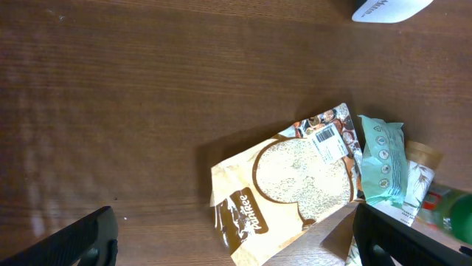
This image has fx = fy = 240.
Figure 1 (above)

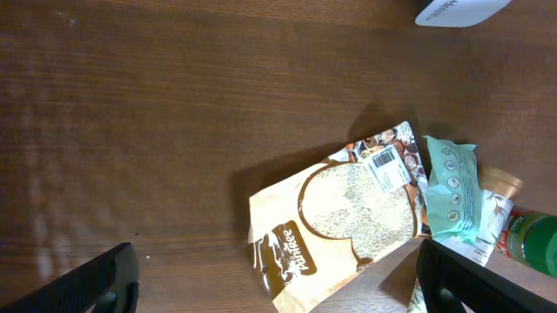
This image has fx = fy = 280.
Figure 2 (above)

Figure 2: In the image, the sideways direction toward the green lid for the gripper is right.
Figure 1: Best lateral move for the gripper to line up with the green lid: right.
